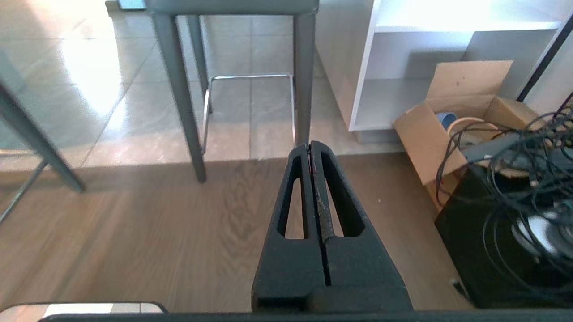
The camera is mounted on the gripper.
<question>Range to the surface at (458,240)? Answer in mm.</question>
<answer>749</answer>
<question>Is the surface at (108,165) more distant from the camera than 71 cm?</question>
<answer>Yes.</answer>
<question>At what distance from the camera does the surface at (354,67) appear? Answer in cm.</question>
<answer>90.1</answer>
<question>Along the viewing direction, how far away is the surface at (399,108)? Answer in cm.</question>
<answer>106.5</answer>
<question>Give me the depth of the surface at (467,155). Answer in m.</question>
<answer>0.780</answer>
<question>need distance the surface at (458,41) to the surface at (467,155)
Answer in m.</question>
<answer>0.618</answer>
